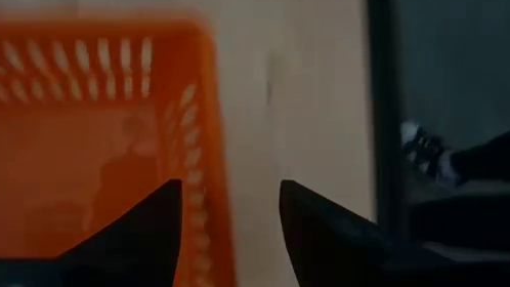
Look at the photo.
Input: Find how much the orange basket near (45,116) is above or below the end effector axis, per the wrist camera. Measure in centimetres. Tell me briefly.
Output: It's 1.6 cm up.
Input: Is the orange basket near (45,116) found on the right side of the jaws from the camera's view? Return a boolean.
Output: False
Input: What's the approach distance from the fingertips to the orange basket near (45,116)? Measure in centimetres. Tell me briefly.
Output: Something like 4.3 cm.
